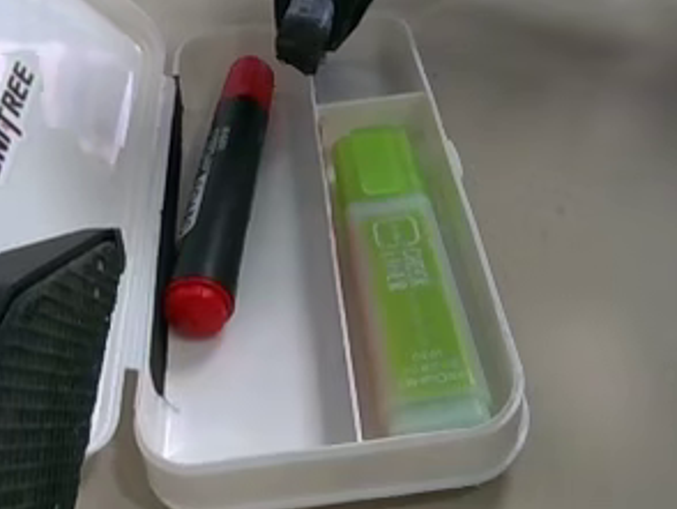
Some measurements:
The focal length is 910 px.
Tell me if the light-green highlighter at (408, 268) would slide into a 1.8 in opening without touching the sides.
Yes

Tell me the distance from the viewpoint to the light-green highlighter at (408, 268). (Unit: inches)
9.1

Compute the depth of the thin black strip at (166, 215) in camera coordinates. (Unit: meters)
0.263

